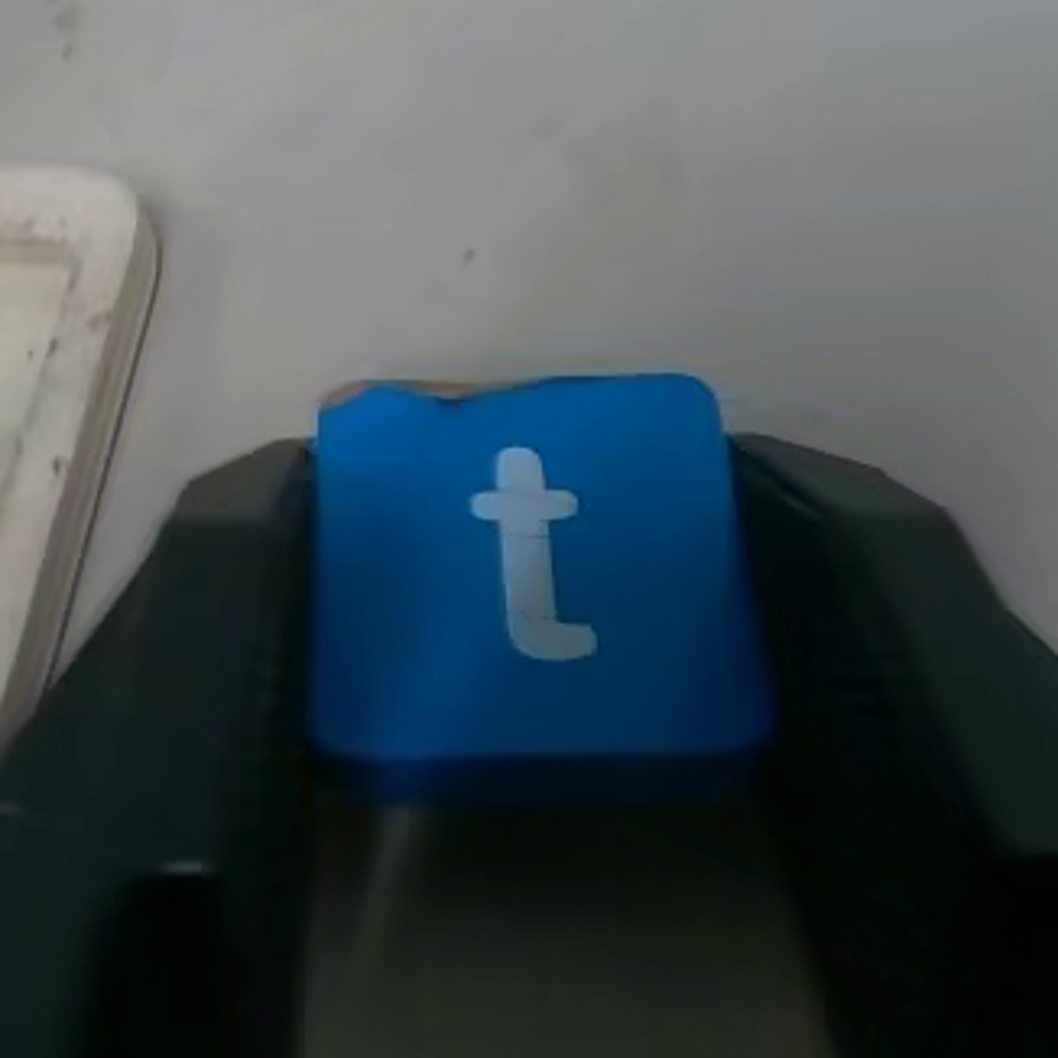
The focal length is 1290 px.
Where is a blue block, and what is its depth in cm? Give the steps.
Pixel: (533, 602)
Edges: (541, 384), (541, 796)
Size in the image = 796 - 384 = 412 px
True size ≈ 2.9 cm
Distance = focal length * true size / size in the image = 1290 * 2.9 / 412 = 9.1 cm
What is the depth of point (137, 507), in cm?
10.4
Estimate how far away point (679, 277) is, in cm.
11.2
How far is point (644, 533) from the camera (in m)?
0.09
